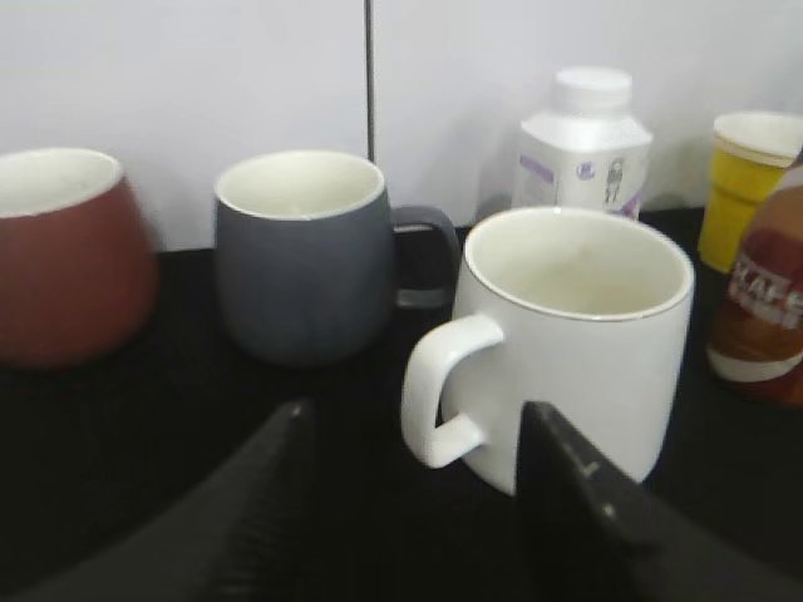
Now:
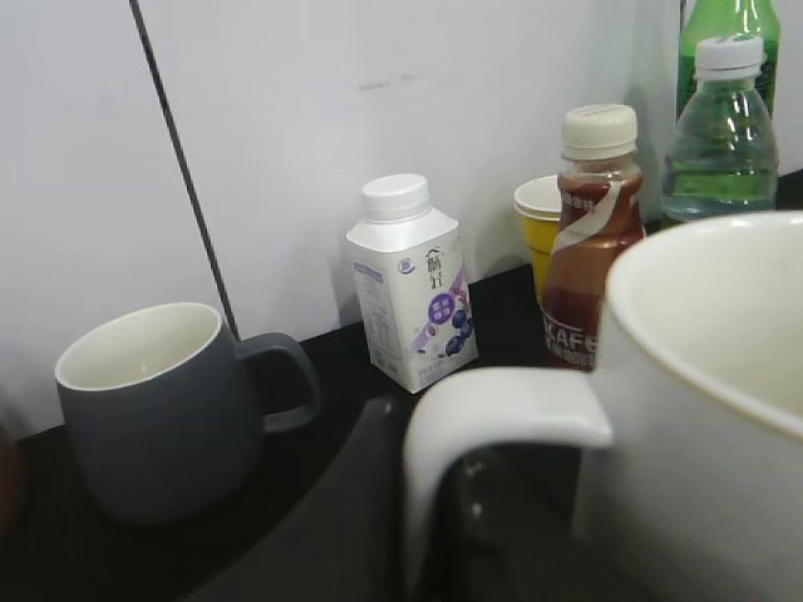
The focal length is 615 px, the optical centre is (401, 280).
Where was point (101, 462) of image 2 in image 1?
[242, 288]
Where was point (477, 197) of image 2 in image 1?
[662, 120]
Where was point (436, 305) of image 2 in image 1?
hidden
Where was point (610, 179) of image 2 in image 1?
out of view
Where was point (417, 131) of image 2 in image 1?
[622, 27]
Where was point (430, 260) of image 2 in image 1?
[612, 171]
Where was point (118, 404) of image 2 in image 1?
[274, 235]
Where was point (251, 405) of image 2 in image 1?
[390, 274]
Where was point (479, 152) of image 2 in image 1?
[682, 68]
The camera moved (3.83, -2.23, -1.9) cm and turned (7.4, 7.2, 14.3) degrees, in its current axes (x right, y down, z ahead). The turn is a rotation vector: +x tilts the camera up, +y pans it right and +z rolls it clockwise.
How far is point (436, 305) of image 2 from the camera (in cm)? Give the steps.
Same point in image 1: hidden, so can't triangulate
Depth ≈ 35.8 cm
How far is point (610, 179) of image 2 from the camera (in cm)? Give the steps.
Same point in image 1: out of view, so can't triangulate
Depth ≈ 27.3 cm
